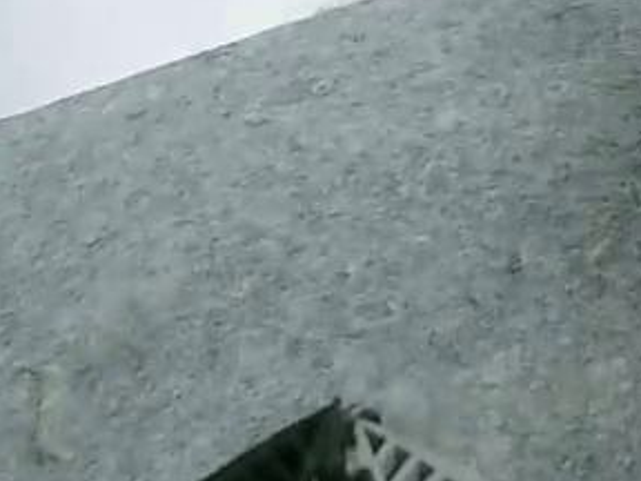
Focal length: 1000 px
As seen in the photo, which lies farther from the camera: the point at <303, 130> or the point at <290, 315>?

The point at <303, 130> lies farther out.

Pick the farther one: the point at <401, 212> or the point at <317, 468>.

The more distant is the point at <401, 212>.

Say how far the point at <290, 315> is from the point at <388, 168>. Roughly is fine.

~7 centimeters

